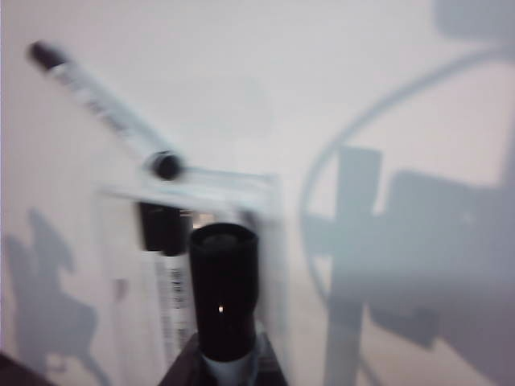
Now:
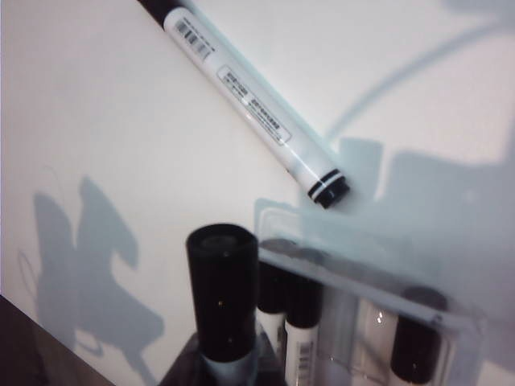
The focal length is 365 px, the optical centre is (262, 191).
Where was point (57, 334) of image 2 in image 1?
[33, 365]
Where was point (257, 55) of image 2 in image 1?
[111, 85]
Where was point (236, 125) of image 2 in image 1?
[110, 136]
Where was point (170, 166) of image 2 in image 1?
[81, 180]
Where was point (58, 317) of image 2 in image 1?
[31, 346]
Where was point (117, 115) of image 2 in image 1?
[44, 151]
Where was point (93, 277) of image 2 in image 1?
[49, 296]
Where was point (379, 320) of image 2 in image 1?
hidden
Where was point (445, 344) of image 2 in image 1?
hidden
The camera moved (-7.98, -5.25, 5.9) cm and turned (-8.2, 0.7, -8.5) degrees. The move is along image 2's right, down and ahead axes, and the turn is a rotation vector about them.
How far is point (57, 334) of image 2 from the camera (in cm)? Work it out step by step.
Same point in image 1: (33, 365)
Lens distortion: small
Corrected for the turn = (33, 365) rotated by (8.2, -0.7, 8.5) degrees = (20, 272)
Parallax in y = 272 - 334 = -62 px
Pixels from centre = 272 - 191 = 81 px
Depth = (focal length · move down - pixels from centre · move ahead) / parallax = (365 · (-5.25) - 81 · 5.9) / (-62) = (-1916.25 - 477.9) / (-62) = -2394.15 / (-62) = 38.6 cm
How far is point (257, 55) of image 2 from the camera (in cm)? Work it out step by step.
Same point in image 1: (111, 85)
Lens distortion: small
Corrected for the turn = (111, 85) rotated by (8.2, -0.7, 8.5) degrees = (119, 1)
Parallax in x = 119 - 257 = -138 px
Pixels from centre = 119 - 262 = -143 px
Depth = (focal length · move right - pixels from centre · move ahead) / parallax = (365 · (-7.98) - (-143) · 5.9) / (-138) = (-2912.7 - (-843.7)) / (-138) = -2069 / (-138) = 15.0 cm
